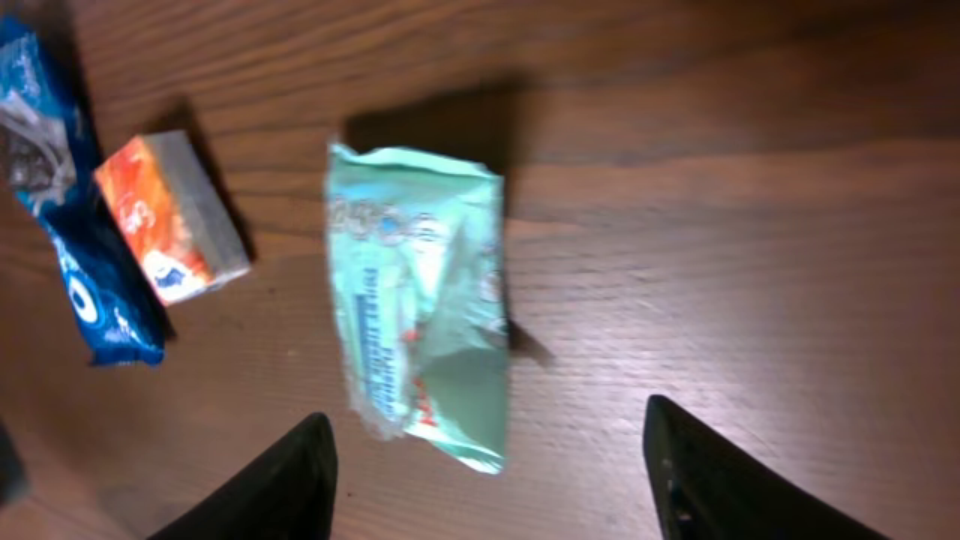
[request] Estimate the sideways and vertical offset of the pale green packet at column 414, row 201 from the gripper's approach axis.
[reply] 0.8 inches to the left, 1.0 inches up
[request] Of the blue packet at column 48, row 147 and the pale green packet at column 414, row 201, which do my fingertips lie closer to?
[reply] pale green packet
